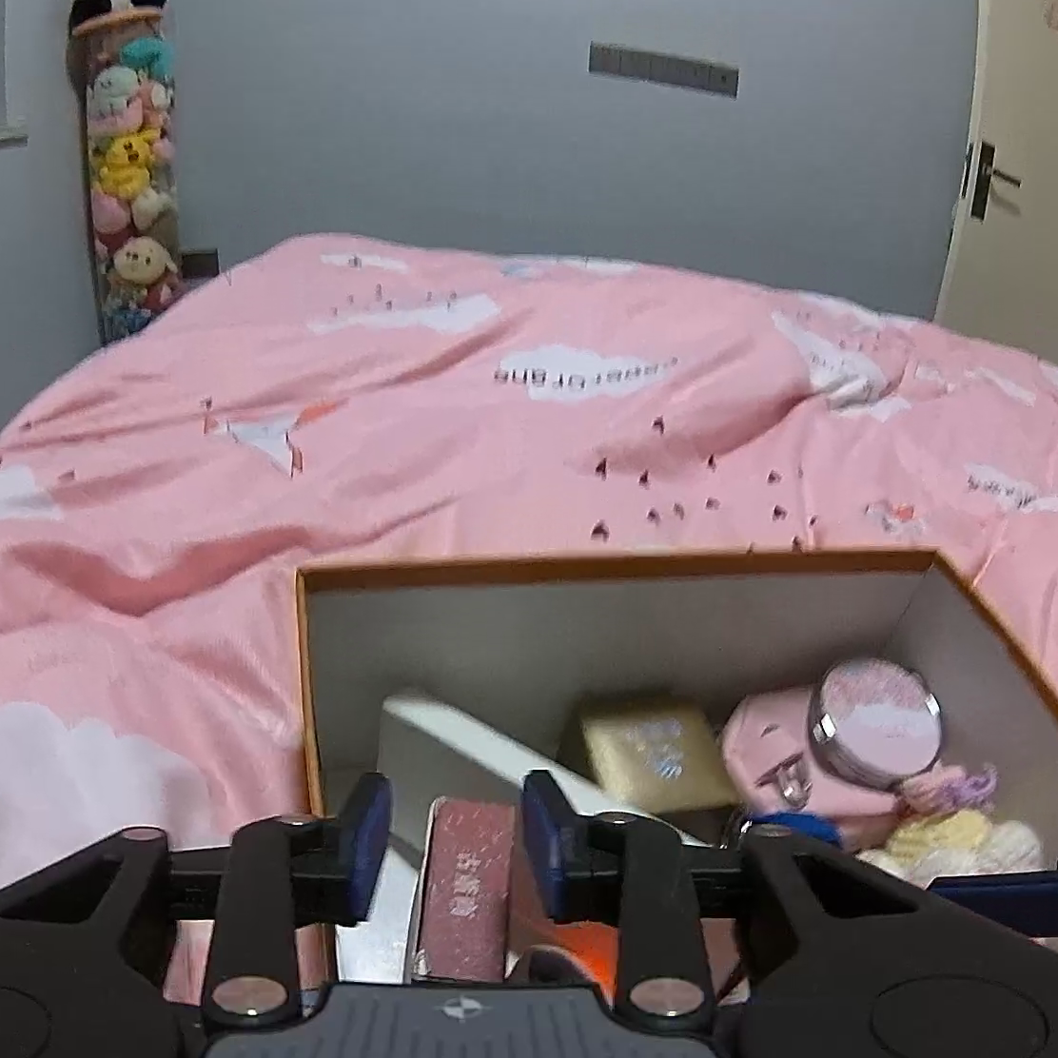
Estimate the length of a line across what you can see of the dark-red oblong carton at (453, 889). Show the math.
Physical size ≈ 2.5 cm
Edge pixels: (417, 887), (509, 893)
Apparent size = √((509 − 417)² + (893 − 887)²) = 92 px
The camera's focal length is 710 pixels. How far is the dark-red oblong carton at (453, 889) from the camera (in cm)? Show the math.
Depth = focal length × physical size ÷ apparent size = 710 × 2.5 ÷ 92 = 19.3 cm
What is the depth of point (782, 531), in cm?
46.1
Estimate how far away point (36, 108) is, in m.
1.248
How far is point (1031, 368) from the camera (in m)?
1.023
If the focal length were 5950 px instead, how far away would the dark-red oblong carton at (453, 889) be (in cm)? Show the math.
Depth = focal length × physical size ÷ apparent size = 5950 × 2.5 ÷ 92 = 161.7 cm
